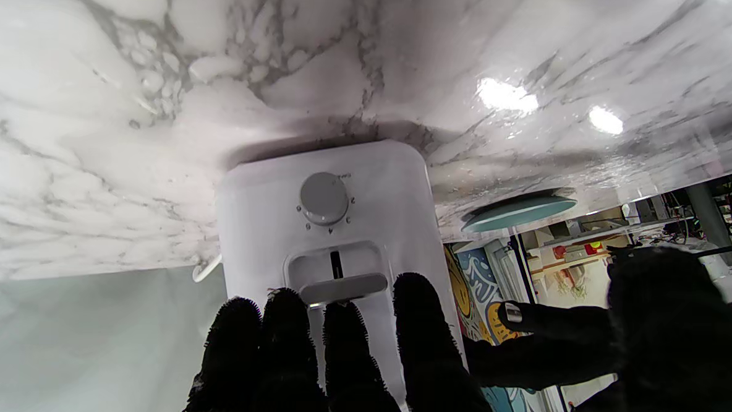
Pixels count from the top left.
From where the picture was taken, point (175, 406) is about 70.8 centimetres away.
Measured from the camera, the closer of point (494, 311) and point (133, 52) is point (133, 52).
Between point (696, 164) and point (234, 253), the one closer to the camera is point (234, 253).
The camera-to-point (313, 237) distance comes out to 18.1 centimetres.
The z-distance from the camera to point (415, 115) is 20.8 centimetres.
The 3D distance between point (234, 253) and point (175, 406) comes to 74.2 centimetres.
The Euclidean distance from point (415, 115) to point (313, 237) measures 9.7 centimetres.
